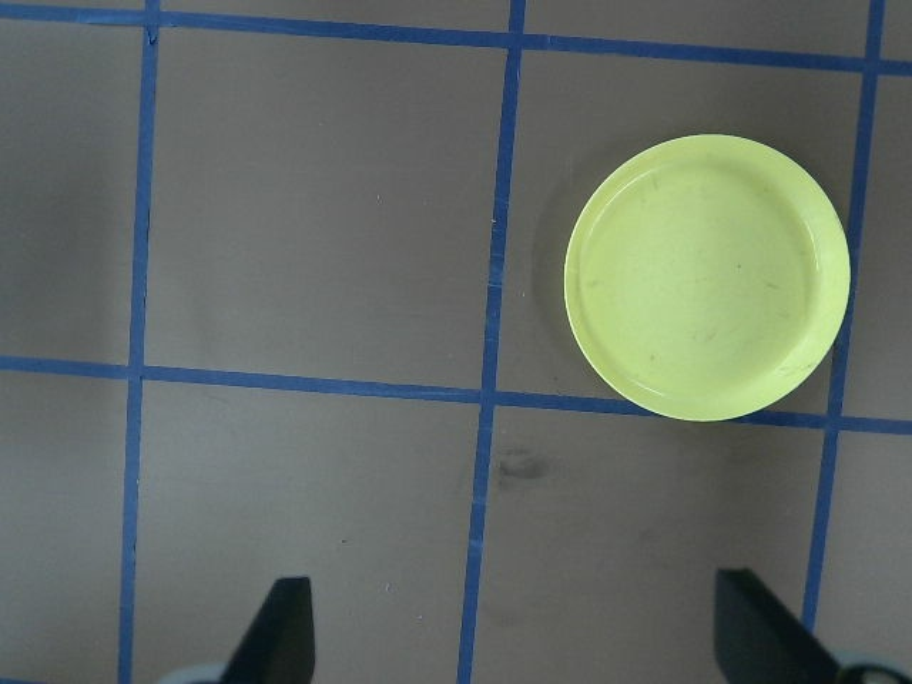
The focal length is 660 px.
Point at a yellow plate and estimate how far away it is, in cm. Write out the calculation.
Location: (707, 264)
Edge pixels: (565, 277), (848, 277)
Apparent size = 848 - 565 = 283 px
True size ≈ 18.5 cm
Depth = focal length * true size / apparent size = 660 * 18.5 / 283 = 43.1 cm
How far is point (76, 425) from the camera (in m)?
0.459
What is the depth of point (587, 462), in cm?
45.7
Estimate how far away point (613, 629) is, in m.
0.466
